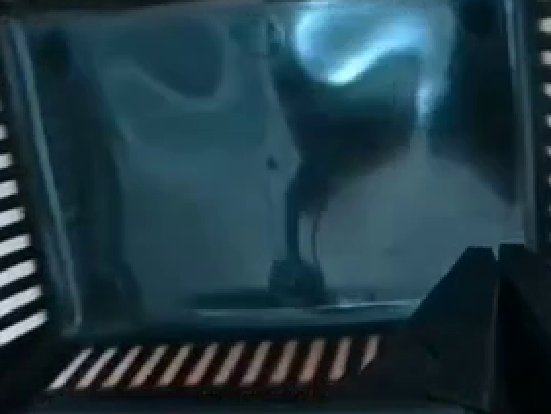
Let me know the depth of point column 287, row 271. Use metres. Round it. around 0.21 m
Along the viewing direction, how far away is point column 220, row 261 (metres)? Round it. around 0.22 m
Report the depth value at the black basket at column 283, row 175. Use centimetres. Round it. around 20 cm
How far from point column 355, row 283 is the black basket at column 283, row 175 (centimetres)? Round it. around 4 cm
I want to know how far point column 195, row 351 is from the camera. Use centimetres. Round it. around 22 cm
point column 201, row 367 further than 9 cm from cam yes
